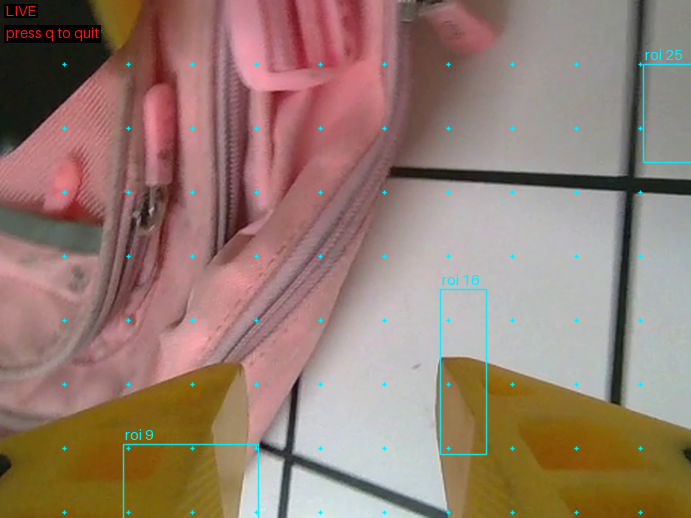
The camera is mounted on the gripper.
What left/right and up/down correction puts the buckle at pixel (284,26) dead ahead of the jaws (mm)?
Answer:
13 mm left and 38 mm up
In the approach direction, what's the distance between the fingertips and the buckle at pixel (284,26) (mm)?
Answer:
84 mm
